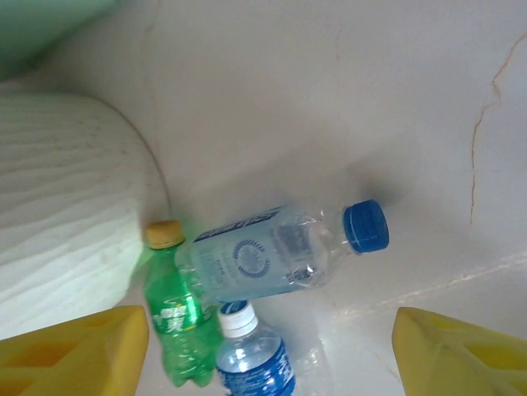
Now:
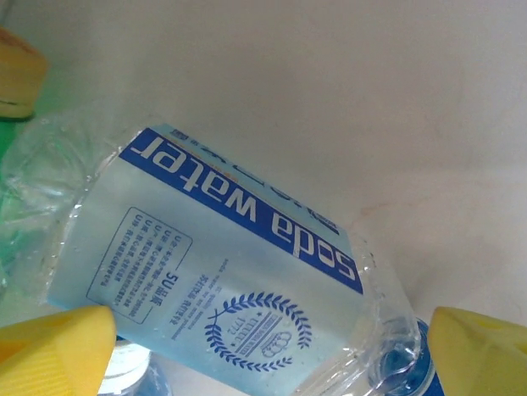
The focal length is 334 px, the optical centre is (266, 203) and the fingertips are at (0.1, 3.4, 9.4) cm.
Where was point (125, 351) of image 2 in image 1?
[240, 314]
